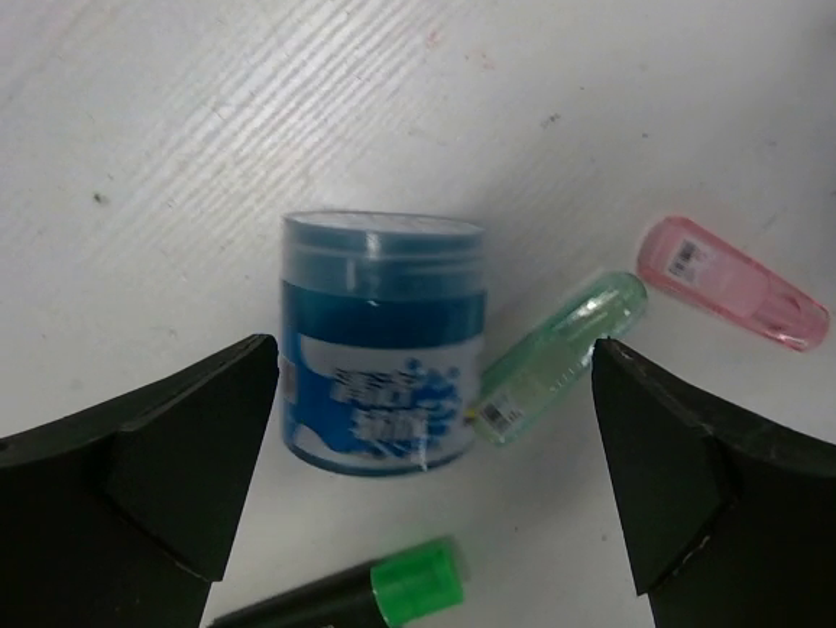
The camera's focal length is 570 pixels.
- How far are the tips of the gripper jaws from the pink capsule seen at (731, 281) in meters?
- roughly 0.130m
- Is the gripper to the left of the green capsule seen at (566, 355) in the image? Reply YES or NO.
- YES
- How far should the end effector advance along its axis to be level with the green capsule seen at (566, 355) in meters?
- roughly 0.034m
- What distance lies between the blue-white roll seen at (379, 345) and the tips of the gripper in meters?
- roughly 0.014m
